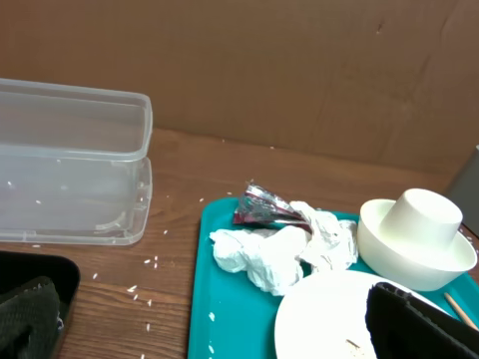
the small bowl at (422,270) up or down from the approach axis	down
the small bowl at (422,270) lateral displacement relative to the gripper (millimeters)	right: 204
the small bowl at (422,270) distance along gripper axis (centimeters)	17.2
